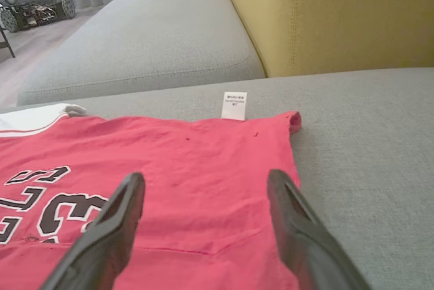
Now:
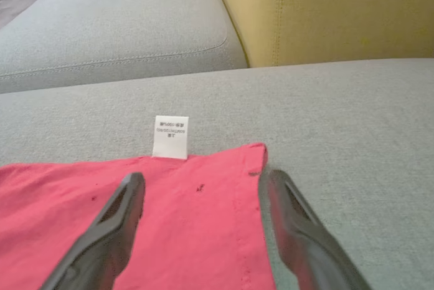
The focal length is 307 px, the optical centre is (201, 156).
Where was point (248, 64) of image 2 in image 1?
[267, 76]
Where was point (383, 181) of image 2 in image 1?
[371, 149]
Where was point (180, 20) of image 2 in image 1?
[208, 41]
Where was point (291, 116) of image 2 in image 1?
[302, 109]
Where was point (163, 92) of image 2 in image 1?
[200, 95]
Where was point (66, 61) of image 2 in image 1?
[113, 76]
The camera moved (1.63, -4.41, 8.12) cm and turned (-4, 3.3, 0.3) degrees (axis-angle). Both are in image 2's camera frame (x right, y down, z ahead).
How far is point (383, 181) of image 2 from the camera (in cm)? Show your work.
Match in image 1: (371, 149)
Lens distortion: small
Without the rotation = (371, 149) rotated by (4, -3.3, -0.3) degrees = (349, 127)
Disparity in y = 127 - 181 = -54 px
Pixels from centre = 127 - 156 = -29 px
Depth = (focal length * move down - pixels from centre * move ahead) / disparity = (307 * (-4.41) - (-29) * 8.12) / (-54) = (-1353.87 - (-235.48)) / (-54) = -1118.39 / (-54) = 20.7 cm
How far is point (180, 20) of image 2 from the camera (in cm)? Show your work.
Match in image 1: (208, 41)
Lens distortion: small
Without the rotation = (208, 41) rotated by (4, -3.3, -0.3) degrees = (190, 16)
Disparity in x = 190 - 180 = 10 px
Pixels from centre = 190 - 201 = -11 px
Depth = (focal length * move right - pixels from centre * move ahead) / disparity = (307 * 1.63 - (-11) * 8.12) / 10 = (500.41 - (-89.32)) / 10 = 589.73 / 10 = 59.0 cm
